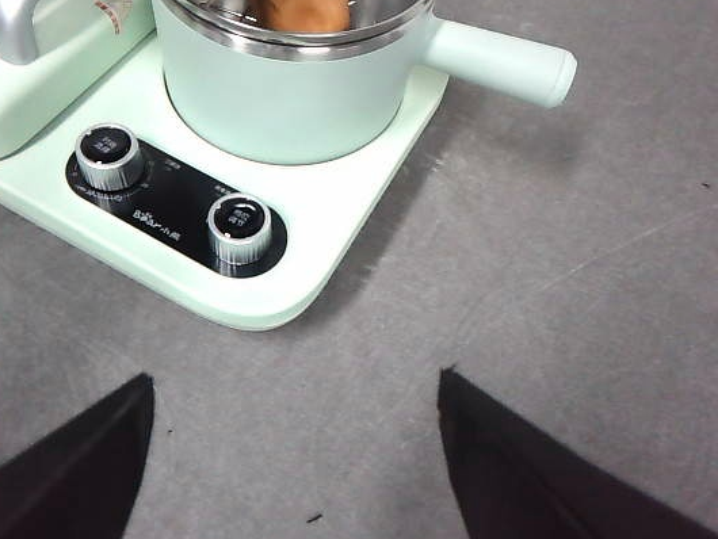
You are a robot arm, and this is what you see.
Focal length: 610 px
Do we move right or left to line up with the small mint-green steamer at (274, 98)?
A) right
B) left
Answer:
B)
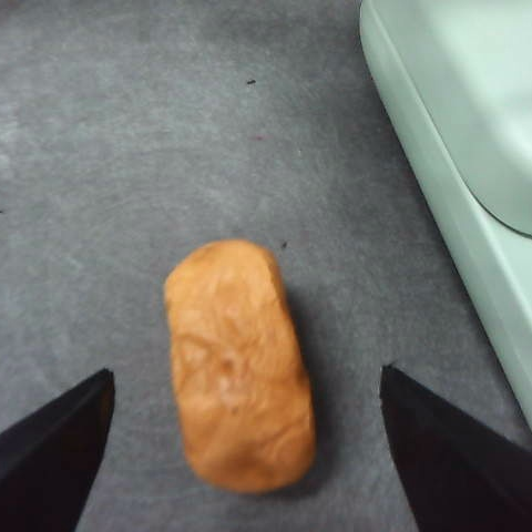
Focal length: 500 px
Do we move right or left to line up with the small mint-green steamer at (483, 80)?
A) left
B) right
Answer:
B)
